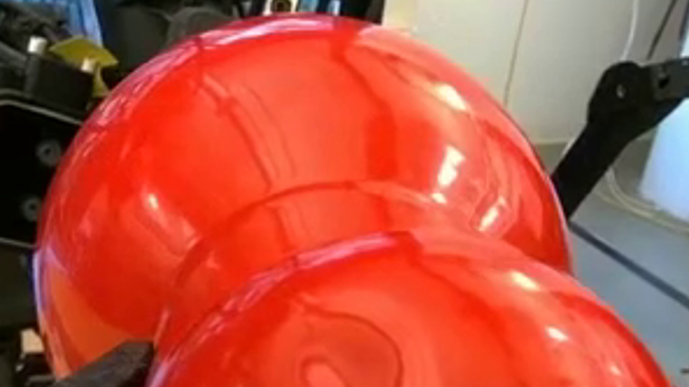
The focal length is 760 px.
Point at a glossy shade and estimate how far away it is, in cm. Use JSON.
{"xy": [299, 110], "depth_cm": 12.3}
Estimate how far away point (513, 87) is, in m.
3.415
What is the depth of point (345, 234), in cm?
10.8
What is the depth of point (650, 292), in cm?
265.1
